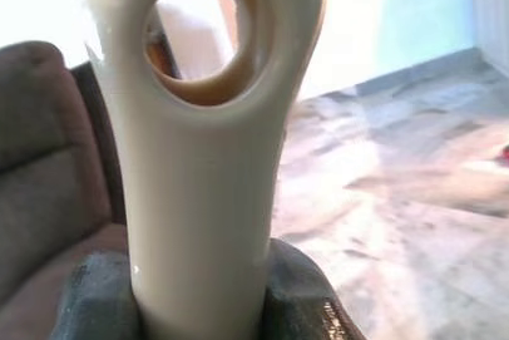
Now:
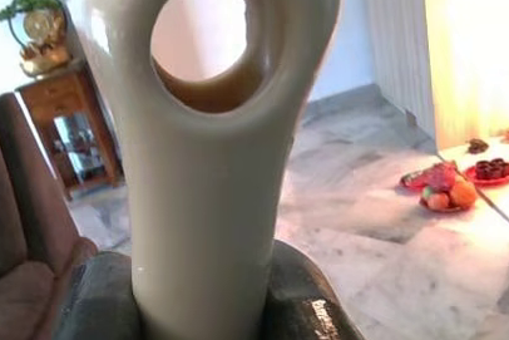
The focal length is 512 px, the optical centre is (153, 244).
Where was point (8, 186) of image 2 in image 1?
[94, 149]
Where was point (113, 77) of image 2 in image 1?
on the gripper
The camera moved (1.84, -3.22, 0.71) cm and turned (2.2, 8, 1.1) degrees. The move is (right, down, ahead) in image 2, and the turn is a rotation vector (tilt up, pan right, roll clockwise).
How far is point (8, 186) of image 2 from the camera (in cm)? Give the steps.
Match in image 1: (94, 149)
Lens distortion: small
Without the rotation = (94, 149) rotated by (-2.2, -8, -1.1) degrees = (19, 169)
Shift in y = 169 − 186 = -17 px
Pixels from centre = 169 − 244 = -75 px
Depth = (focal length × move down − pixels from centre × move ahead) / shift = (512 × (-3.22) − (-75) × 0.71) / (-17) = (-1648.64 − (-53.25)) / (-17) = -1595.39 / (-17) = 93.8 cm
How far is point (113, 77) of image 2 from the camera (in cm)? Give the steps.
Match in image 1: it moves with the camera, so can't triangulate
Depth ≈ 6.0 cm
